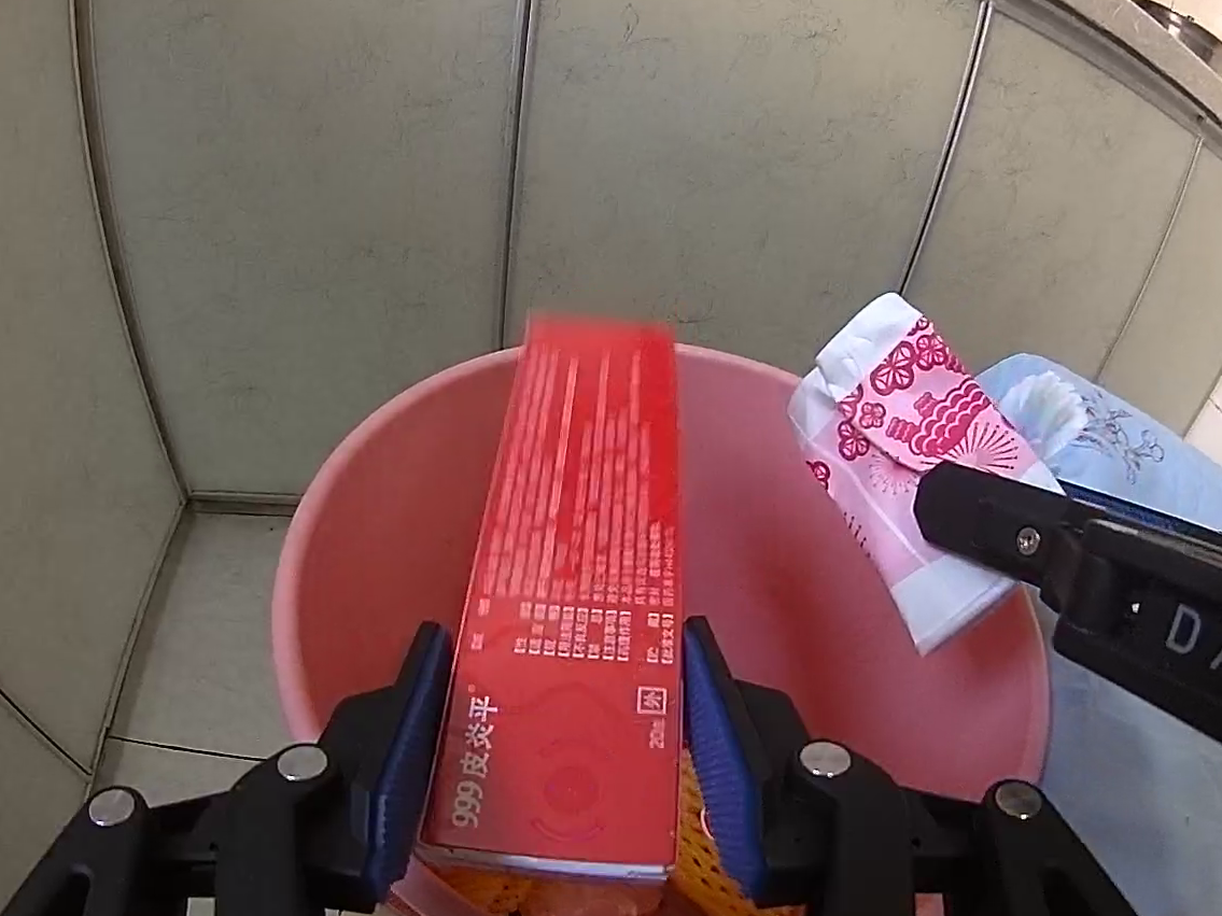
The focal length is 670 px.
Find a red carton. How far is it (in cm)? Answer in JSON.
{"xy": [557, 773], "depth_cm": 9.7}
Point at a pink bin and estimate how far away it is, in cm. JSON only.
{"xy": [383, 530], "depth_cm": 20.2}
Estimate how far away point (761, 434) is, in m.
0.25
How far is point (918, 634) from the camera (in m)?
0.13
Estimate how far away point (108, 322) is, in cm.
50.3
